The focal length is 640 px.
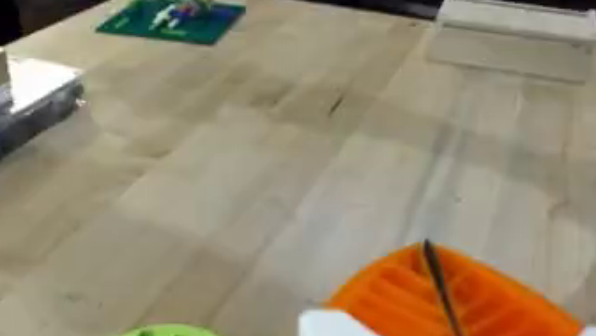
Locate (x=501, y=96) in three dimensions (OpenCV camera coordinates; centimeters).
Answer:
(22.7, -7.9, 74.2)

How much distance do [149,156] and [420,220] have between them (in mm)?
246

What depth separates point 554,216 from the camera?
0.533 meters

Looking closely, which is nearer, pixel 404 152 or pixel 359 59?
pixel 404 152

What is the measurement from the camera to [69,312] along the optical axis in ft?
1.319

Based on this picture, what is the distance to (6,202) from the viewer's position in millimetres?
506

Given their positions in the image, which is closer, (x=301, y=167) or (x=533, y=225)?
(x=533, y=225)

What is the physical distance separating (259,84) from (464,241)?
1.091 feet

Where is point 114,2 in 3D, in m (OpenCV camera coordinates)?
(-0.273, -0.243, 0.969)

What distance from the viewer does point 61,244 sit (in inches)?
18.19

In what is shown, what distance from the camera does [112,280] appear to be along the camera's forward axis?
0.432m

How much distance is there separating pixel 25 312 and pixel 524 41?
0.642m

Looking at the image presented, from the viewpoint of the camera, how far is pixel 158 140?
0.608 meters

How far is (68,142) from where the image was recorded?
59.5 centimetres

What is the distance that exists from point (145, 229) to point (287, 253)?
11.1cm

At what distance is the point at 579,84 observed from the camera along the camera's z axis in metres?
0.784

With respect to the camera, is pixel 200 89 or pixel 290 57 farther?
pixel 290 57

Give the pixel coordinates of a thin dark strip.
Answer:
[451, 319]
